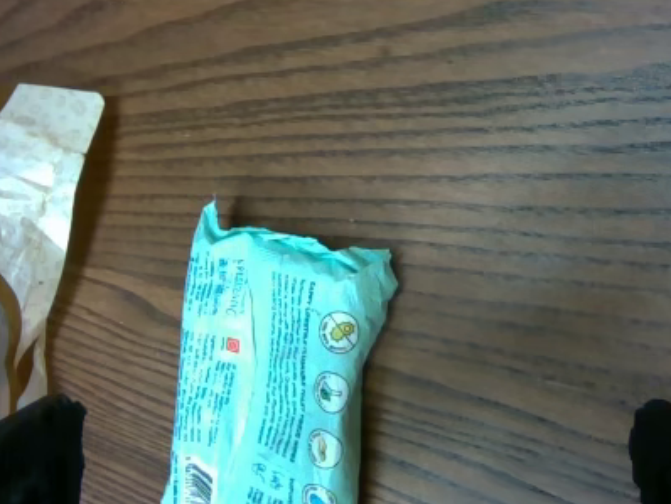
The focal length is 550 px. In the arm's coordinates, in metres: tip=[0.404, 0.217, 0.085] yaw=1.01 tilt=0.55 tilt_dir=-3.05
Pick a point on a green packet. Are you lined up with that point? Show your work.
Green packet: pixel (284, 309)
Where the gripper would land: (468, 332)
Offset right in the image: about -0.055 m
Offset up in the image: about 0.008 m
Image right, in the arm's axes = (cos(yaw), sin(yaw)) = (cos(1.01), sin(1.01)) = (0.532, 0.847)
Image up, in the arm's axes = (-sin(yaw), cos(yaw)) = (-0.847, 0.532)
Move = offset right * image right + offset up * image up = -0.055 * (0.532, 0.847) + 0.008 * (-0.847, 0.532) = (-0.036, -0.042) m
Goal = tip + move = (0.404, 0.217) + (-0.036, -0.042) = (0.368, 0.175) m
Distance to move = sqrt((-0.036)^2 + (-0.042)^2) = 0.055 m
Lined up (within 0.02 m)? 0.055 >= 0.02, so no
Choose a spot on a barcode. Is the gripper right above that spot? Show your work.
Barcode: pixel (198, 479)
Where the gripper would land: (468, 332)
Offset right in the image: about -0.091 m
Offset up in the image: about -0.055 m
Image right, in the arm's axes = (cos(yaw), sin(yaw)) = (cos(1.01), sin(1.01)) = (0.532, 0.847)
Image up, in the arm's axes = (-sin(yaw), cos(yaw)) = (-0.847, 0.532)
Move = offset right * image right + offset up * image up = -0.091 * (0.532, 0.847) + (-0.055) * (-0.847, 0.532) = (-0.002, -0.106) m
Goal = tip + move = (0.404, 0.217) + (-0.002, -0.106) = (0.402, 0.111) m
Distance to move = sqrt((-0.002)^2 + (-0.106)^2) = 0.106 m
Lined up (within 0.02 m)? 0.106 >= 0.02, so no
